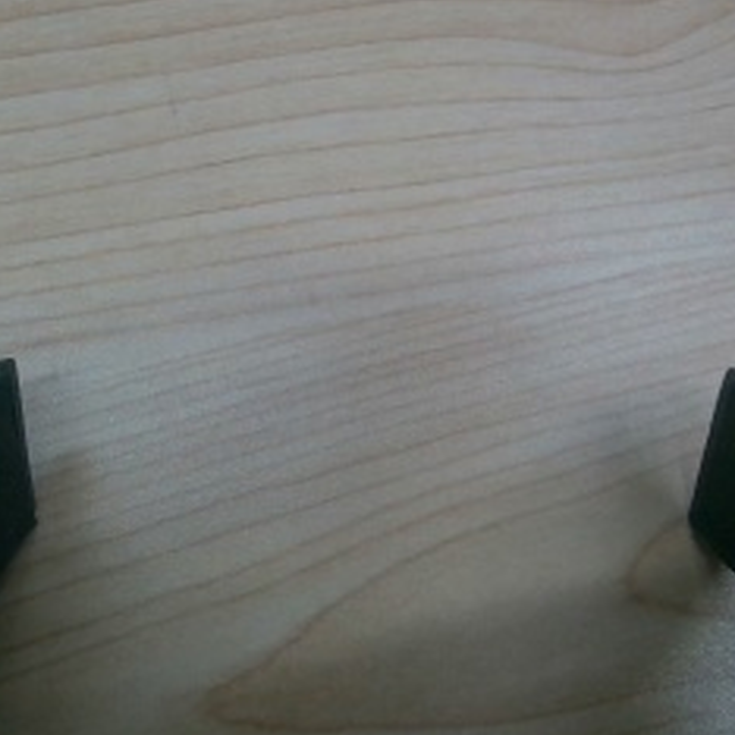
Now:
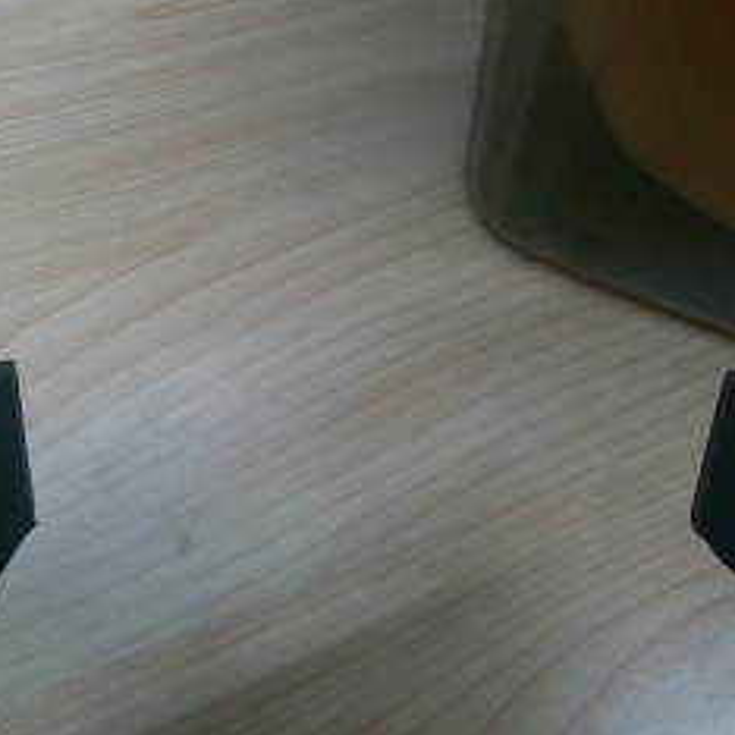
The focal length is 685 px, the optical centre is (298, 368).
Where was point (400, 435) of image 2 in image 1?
out of view
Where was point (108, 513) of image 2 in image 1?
out of view
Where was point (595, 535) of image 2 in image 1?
out of view
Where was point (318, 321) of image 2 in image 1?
out of view
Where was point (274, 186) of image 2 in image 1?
out of view
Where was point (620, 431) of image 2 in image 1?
out of view
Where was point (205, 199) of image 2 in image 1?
out of view
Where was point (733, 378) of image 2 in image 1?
on the gripper
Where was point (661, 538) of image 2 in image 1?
out of view
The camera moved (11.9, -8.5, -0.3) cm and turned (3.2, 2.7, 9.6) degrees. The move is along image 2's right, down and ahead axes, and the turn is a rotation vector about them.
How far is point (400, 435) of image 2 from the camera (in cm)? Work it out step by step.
Same point in image 1: out of view, so can't triangulate
Depth ≈ 14.5 cm
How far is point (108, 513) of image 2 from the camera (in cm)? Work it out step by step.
Same point in image 1: out of view, so can't triangulate
Depth ≈ 13.9 cm
